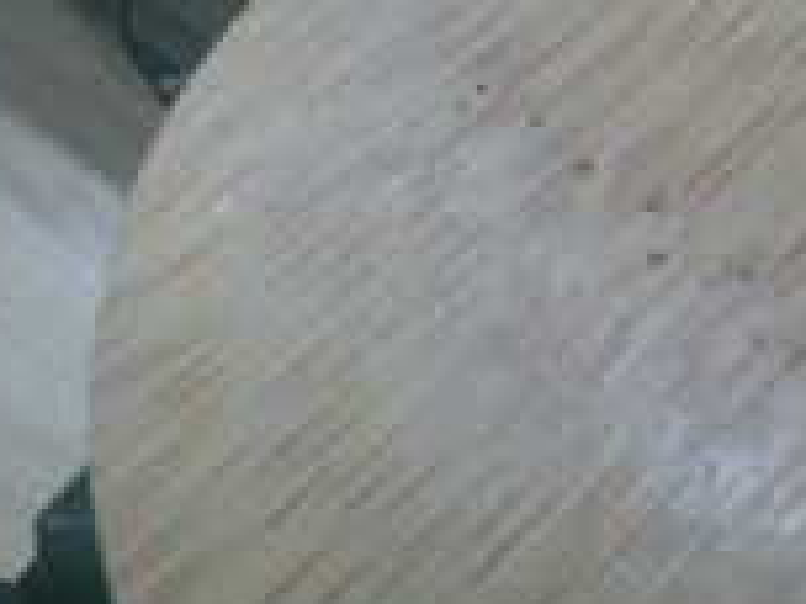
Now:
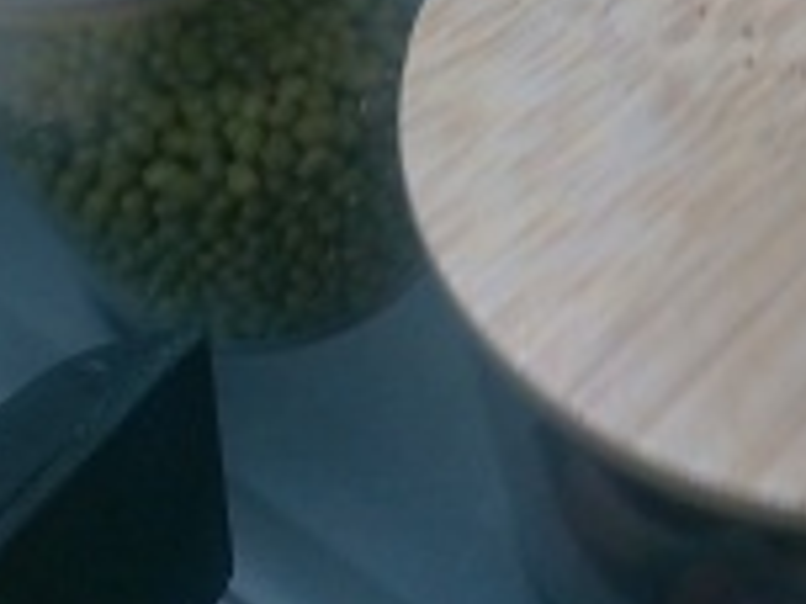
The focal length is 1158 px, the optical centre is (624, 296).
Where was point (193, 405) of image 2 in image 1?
on the gripper
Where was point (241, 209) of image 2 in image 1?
out of view
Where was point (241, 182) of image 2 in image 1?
out of view
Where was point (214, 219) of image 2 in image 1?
out of view
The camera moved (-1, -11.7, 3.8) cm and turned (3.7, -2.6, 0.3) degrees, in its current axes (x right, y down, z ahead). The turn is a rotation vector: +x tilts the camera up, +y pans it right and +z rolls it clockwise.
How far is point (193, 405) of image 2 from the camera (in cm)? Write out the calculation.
Match in image 1: it moves with the camera, so can't triangulate
Depth ≈ 8.9 cm
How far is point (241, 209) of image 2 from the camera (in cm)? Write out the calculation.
Match in image 1: out of view, so can't triangulate
Depth ≈ 13.6 cm
